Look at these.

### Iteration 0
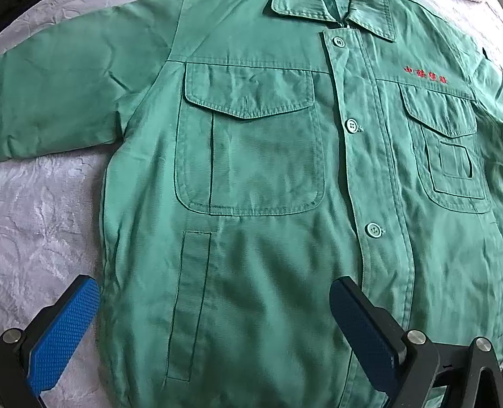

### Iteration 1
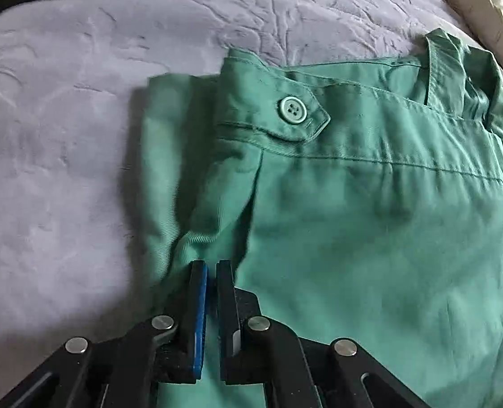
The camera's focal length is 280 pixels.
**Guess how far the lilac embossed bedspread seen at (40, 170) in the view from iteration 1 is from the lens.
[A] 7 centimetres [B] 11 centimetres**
[B] 11 centimetres


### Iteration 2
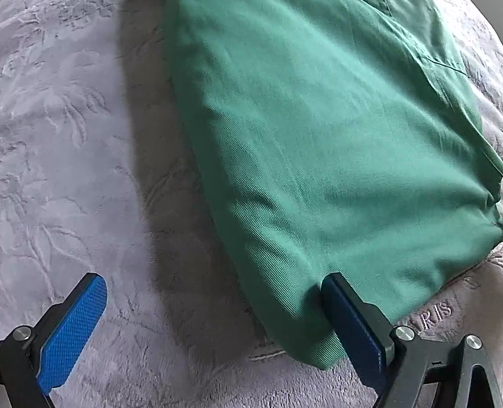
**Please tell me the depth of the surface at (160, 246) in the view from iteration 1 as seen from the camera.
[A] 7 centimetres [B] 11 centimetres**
[B] 11 centimetres

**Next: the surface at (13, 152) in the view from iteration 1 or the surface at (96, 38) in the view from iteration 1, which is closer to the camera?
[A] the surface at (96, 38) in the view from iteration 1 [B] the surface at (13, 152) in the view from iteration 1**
[B] the surface at (13, 152) in the view from iteration 1

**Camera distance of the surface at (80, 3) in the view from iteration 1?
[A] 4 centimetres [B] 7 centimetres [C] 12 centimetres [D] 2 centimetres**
[C] 12 centimetres

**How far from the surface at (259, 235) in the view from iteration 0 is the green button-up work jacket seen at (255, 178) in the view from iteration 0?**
5 centimetres

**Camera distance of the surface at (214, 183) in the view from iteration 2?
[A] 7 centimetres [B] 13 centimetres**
[B] 13 centimetres

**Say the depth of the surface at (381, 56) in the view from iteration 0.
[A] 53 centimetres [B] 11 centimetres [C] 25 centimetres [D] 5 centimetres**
[C] 25 centimetres

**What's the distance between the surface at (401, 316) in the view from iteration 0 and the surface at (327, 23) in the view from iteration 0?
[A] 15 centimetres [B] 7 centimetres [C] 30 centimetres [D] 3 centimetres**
[C] 30 centimetres

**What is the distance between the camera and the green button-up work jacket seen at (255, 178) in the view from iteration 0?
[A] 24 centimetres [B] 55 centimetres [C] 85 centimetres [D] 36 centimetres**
[A] 24 centimetres

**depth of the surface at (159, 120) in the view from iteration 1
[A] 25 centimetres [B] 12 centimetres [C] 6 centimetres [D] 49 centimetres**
[B] 12 centimetres

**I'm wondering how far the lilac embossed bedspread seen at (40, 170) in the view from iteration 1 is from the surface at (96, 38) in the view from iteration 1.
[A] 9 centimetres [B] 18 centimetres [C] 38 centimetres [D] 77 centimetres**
[A] 9 centimetres

